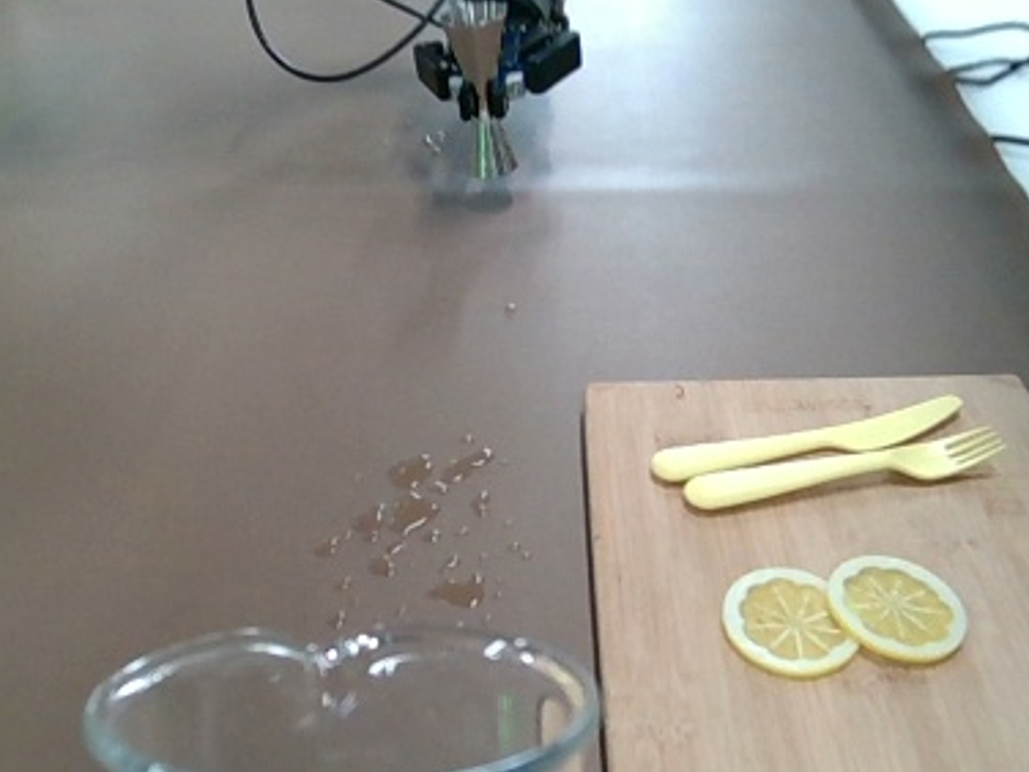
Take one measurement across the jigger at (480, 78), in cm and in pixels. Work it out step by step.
Actual span ≈ 13.6 cm
Endpoints: (475, 0), (488, 180)
Span in the image = sqrt((488 - 475)^2 + (180 - 0)^2) = 180 px
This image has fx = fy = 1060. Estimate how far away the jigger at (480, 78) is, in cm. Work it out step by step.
Depth = focal length * actual span / span in the image = 1060 * 13.6 / 180 = 80.1 cm
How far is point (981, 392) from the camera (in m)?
0.569
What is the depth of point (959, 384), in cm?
57.7
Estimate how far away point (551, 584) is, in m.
0.504
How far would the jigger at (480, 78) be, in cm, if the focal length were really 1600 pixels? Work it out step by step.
Depth = focal length * actual span / span in the image = 1600 * 13.6 / 180 = 120.9 cm
